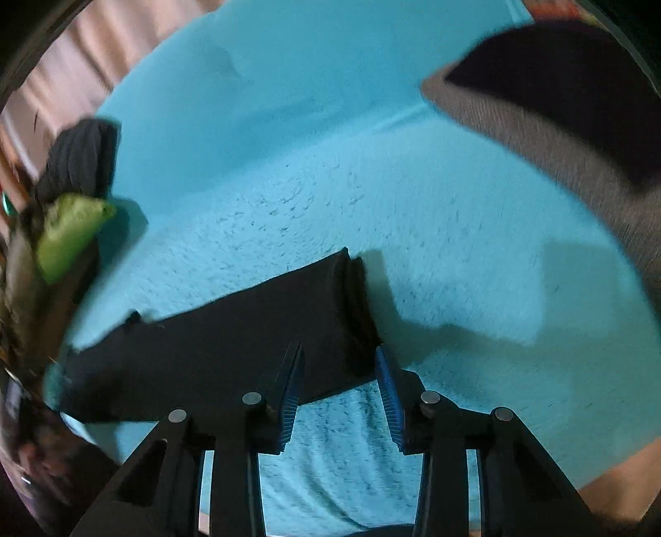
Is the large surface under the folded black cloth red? No, it is turquoise blue.
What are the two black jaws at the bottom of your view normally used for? Gripping and picking up objects
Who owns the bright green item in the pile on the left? Can't tell from the photo
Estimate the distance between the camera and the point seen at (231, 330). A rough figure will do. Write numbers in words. Twenty-three centimetres
